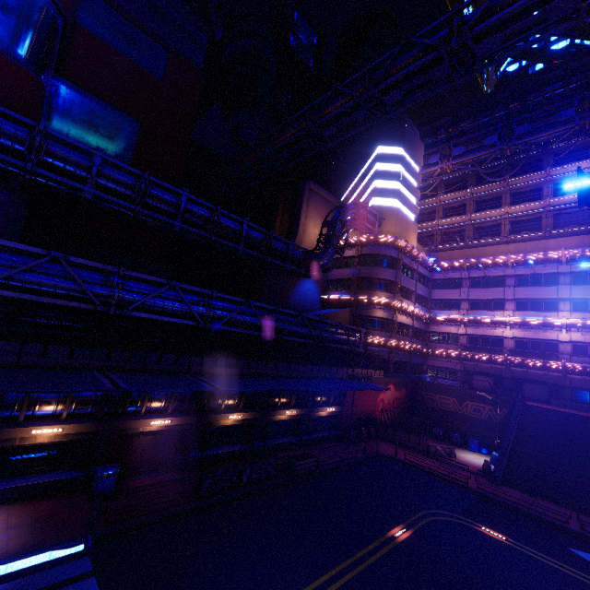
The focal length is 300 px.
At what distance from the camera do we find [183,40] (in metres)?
30.7

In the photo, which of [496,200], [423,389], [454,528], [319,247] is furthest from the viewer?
[496,200]

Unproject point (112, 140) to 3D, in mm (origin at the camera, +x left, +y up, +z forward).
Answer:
(16031, 13528, 25844)

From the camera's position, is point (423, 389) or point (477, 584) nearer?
point (477, 584)

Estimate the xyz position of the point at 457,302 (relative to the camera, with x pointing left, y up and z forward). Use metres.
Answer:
(-22.58, -1.09, 40.94)

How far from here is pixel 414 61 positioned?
16250mm

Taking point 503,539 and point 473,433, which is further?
point 473,433

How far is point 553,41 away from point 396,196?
62588mm

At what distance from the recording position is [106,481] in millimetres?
13930

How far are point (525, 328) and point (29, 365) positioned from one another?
44335 millimetres

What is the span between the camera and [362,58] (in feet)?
190

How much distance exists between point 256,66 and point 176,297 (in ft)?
121

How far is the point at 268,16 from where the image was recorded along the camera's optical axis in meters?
47.2

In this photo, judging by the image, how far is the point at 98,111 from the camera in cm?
2516

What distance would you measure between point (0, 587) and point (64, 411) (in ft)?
20.4

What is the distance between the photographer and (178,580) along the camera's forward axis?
10094 mm

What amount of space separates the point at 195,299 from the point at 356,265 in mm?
23753

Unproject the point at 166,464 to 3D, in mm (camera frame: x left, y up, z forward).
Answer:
(7608, -10008, 17453)

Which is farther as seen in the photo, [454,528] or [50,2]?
[50,2]

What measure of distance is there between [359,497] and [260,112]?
39.2 metres

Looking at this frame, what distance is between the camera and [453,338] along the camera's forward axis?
40.4m

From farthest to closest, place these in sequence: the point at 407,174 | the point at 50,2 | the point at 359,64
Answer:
the point at 359,64
the point at 407,174
the point at 50,2

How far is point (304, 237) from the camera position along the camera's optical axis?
38.1 metres
